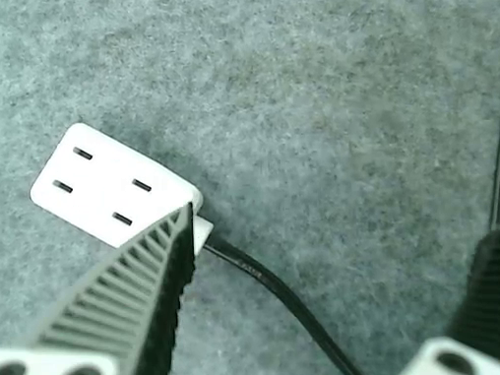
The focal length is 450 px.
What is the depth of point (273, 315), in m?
0.135
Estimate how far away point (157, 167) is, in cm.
12.1
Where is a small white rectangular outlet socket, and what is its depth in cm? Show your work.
Position in the image: (109, 190)
Endpoints: (50, 158), (160, 218)
Size in the image = √((160 − 50)² + (218 − 158)²) = 125 px
Physical size ≈ 3.4 cm
Distance = focal length × physical size ÷ size in the image = 450 × 3.4 ÷ 125 = 12.2 cm
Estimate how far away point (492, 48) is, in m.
0.137
